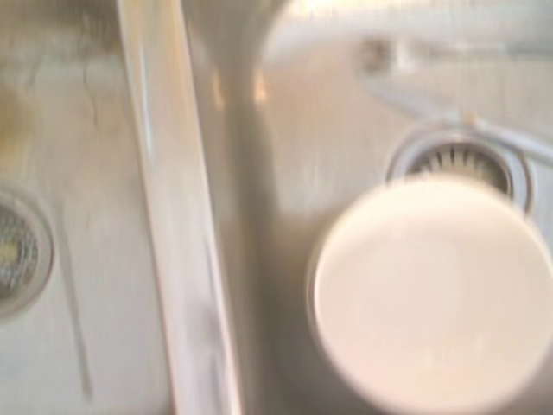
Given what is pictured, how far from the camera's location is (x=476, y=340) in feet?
1.06

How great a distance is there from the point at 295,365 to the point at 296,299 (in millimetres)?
50

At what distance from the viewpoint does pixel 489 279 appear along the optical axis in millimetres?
326

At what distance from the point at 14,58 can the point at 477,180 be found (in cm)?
37.3

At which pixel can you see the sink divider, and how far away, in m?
(181,216), 0.223 m

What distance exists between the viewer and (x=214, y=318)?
0.728 feet

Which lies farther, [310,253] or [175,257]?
[310,253]

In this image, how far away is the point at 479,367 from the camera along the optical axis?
1.039ft

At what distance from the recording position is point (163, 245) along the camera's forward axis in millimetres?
223

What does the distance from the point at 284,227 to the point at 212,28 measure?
0.16 metres

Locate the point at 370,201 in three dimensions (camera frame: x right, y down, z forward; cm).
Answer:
(5.3, -0.6, 31.5)

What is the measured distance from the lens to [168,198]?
0.734 feet

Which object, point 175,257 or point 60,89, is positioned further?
point 60,89

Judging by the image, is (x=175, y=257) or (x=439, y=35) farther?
(x=439, y=35)

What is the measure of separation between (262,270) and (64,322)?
157mm

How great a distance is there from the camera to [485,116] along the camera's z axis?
41.3 cm

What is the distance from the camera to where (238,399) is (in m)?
0.22

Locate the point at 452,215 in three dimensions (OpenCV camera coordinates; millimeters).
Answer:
(105, 3, 324)
